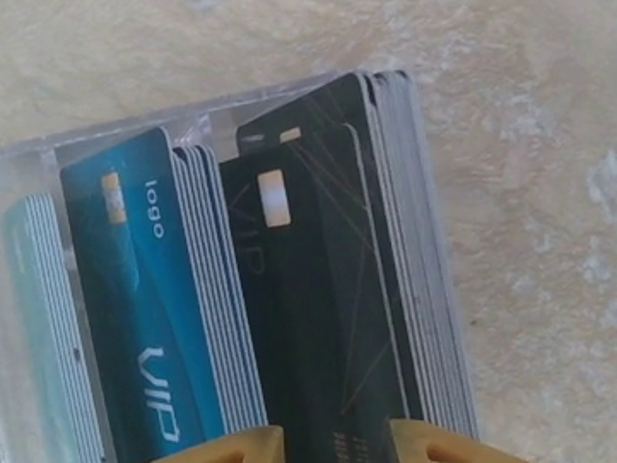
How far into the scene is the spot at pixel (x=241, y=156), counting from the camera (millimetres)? 139
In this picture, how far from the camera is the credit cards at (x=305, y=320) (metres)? 0.129
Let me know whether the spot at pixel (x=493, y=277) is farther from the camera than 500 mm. nope
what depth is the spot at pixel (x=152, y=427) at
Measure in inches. 5.6
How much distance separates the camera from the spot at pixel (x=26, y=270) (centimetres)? 14.4
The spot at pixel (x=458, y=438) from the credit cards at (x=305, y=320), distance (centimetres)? 4.9
